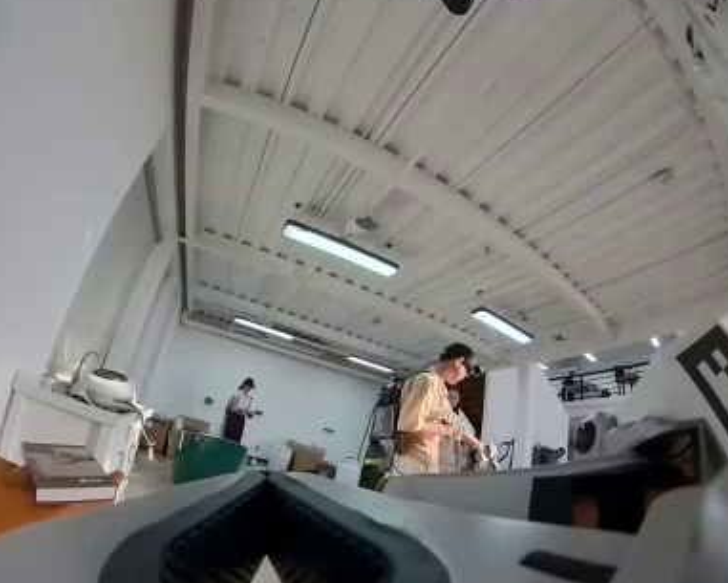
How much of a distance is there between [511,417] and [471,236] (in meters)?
3.808

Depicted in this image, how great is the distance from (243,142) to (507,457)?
594.5 cm

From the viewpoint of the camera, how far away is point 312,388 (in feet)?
16.362

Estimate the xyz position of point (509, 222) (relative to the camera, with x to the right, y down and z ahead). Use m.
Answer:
(1.349, -0.638, 2.726)

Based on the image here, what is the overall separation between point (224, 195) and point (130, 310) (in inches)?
63.08

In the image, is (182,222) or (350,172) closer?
(350,172)

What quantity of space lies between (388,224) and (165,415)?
4338mm

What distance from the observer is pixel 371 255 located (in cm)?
286.0

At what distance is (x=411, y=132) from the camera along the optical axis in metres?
2.071

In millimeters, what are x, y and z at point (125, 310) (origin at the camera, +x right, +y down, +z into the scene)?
(-2415, 132, 2284)

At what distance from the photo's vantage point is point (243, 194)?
267.5cm

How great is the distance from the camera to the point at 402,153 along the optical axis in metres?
2.230

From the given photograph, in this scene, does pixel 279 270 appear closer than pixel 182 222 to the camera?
No

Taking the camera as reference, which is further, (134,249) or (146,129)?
(134,249)

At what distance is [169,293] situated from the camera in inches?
145.10

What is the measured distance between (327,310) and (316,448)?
2.513 meters

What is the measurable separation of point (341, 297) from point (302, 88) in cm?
290.1

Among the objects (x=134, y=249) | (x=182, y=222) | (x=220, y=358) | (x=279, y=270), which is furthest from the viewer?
(x=220, y=358)

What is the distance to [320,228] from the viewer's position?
121.30 inches

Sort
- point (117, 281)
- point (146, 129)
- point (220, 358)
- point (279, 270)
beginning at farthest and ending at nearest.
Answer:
point (220, 358) → point (279, 270) → point (117, 281) → point (146, 129)

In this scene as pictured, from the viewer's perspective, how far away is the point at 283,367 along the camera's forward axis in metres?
4.871

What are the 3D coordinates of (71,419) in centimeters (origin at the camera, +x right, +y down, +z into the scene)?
(-108.7, 47.9, 65.2)

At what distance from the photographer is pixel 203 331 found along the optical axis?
4.373 m
